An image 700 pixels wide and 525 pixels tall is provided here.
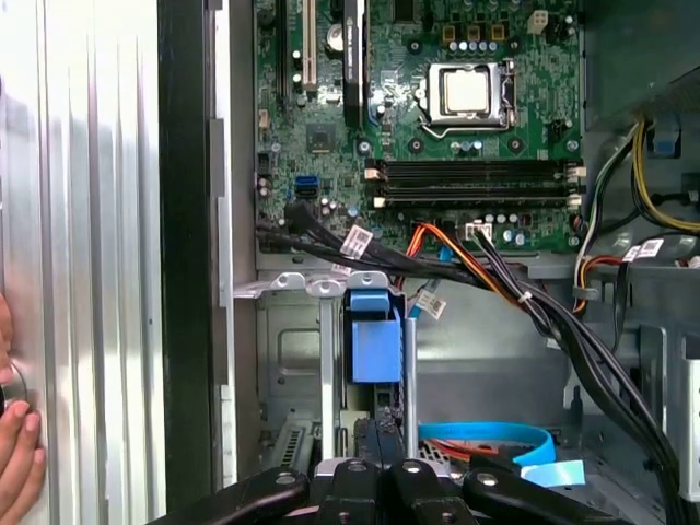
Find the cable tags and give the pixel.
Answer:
(356,242)

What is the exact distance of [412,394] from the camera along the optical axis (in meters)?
0.197

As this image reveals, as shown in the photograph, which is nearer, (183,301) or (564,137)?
(183,301)

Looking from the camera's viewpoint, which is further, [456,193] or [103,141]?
[103,141]

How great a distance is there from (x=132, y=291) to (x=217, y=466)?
219 mm

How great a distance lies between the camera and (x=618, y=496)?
9.99 inches

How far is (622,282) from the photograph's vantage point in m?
0.262

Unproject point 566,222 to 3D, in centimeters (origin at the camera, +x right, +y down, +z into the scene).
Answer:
(16.3, -3.4, 32.6)

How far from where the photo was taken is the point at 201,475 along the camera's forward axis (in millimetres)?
170

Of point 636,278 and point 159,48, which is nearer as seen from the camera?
point 159,48

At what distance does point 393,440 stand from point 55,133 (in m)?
0.356

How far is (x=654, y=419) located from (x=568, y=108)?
22.4 cm

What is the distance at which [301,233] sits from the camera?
0.313m

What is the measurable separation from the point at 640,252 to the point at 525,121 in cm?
12.7

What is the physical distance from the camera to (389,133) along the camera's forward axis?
1.062 feet

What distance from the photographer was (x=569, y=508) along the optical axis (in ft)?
0.320

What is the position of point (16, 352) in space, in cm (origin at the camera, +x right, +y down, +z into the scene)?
(-26.8, 6.9, 34.4)

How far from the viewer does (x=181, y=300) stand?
6.62 inches
